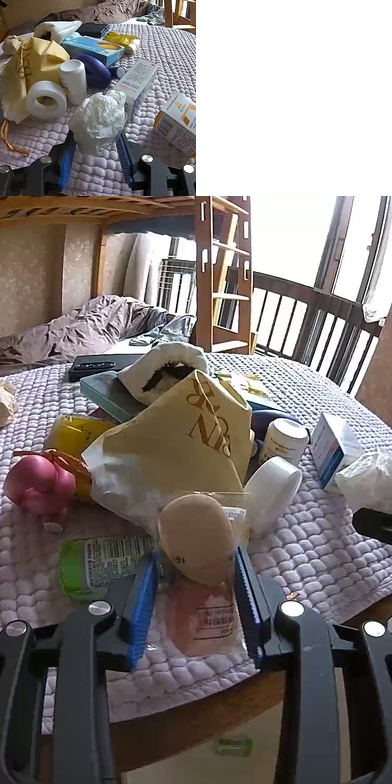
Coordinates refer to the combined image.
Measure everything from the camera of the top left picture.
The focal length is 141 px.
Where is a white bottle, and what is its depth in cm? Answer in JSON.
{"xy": [73, 80], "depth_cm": 15.2}
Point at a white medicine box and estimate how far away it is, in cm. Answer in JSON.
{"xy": [136, 83], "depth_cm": 14.1}
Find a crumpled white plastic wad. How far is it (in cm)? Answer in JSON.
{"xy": [101, 122], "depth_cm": 9.1}
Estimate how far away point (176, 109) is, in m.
0.120
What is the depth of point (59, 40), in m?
0.198
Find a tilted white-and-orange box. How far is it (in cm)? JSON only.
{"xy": [186, 124], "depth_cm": 10.9}
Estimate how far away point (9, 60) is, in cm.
17.1
